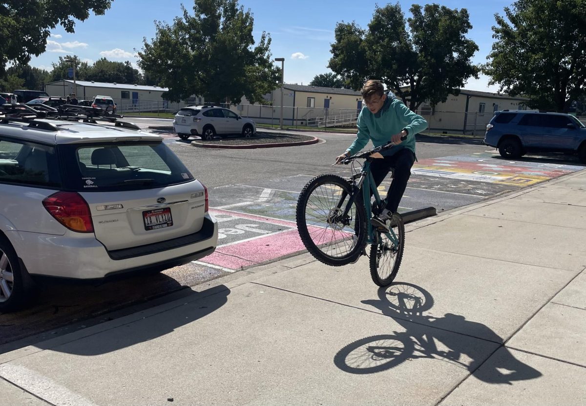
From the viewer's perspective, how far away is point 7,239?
4.79 metres

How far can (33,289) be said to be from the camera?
4.80m

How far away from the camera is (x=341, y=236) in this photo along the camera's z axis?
17.7 ft

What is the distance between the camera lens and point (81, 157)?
196 inches

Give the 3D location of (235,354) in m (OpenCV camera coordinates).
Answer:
(-0.41, 1.08, 4.04)

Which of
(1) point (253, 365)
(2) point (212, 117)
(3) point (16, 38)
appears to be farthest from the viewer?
(2) point (212, 117)

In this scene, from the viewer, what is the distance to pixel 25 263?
4676mm

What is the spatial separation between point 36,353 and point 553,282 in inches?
191

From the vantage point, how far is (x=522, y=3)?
29.6 m

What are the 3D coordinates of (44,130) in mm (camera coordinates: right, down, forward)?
(-2237, -654, 5109)

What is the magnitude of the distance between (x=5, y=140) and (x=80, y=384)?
2.73 m

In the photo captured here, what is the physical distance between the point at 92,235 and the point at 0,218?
855 millimetres

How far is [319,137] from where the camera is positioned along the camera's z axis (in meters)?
32.6

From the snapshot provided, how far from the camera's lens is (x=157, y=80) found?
39906mm

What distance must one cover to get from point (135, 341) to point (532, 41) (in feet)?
94.4

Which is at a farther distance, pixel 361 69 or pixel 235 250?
pixel 361 69

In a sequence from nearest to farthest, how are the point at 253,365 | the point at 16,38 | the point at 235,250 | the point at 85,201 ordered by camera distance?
the point at 253,365 < the point at 85,201 < the point at 235,250 < the point at 16,38

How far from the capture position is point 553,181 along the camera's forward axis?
15.5 meters

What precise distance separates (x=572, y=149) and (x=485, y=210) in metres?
13.2

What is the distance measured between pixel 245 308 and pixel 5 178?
239 centimetres

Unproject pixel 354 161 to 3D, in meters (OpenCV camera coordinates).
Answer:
(0.57, -0.39, 5.30)

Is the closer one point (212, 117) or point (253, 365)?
point (253, 365)

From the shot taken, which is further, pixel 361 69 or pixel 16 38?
pixel 361 69
